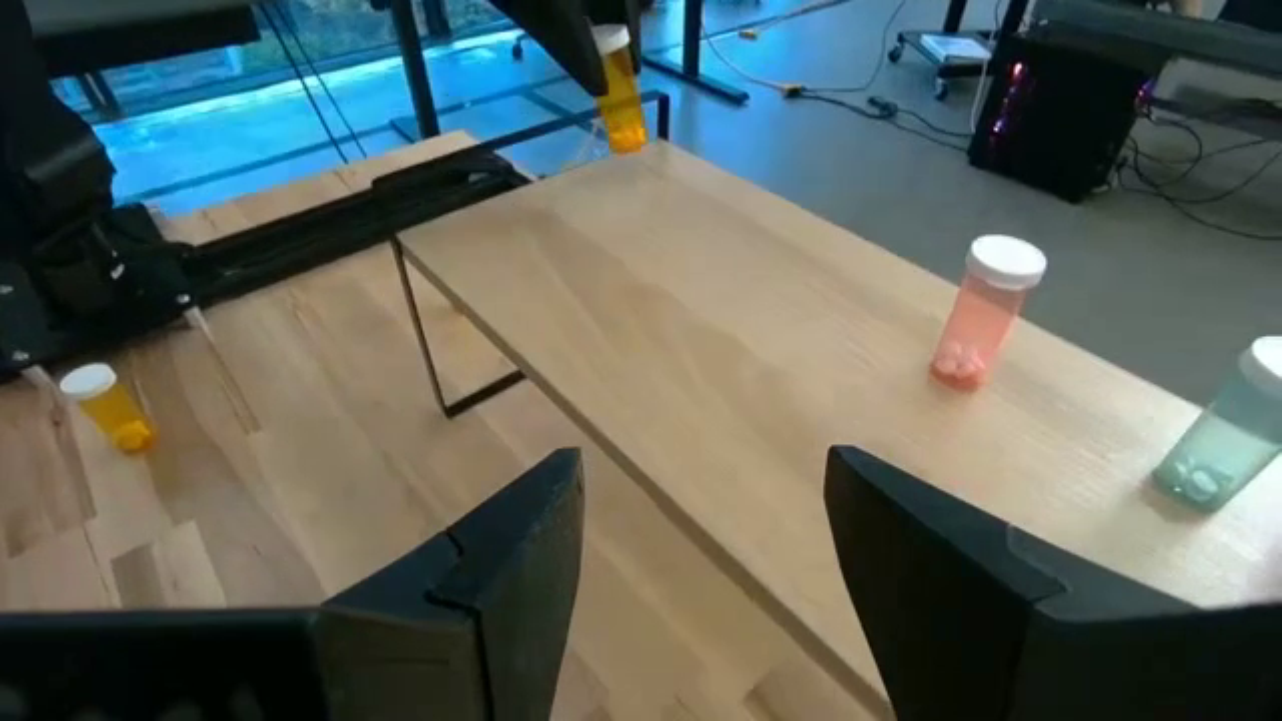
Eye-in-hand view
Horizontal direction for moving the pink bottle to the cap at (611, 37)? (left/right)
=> left
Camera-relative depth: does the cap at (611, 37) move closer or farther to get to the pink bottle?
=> closer
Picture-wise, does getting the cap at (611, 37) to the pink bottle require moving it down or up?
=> down
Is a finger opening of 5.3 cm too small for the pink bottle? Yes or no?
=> No.
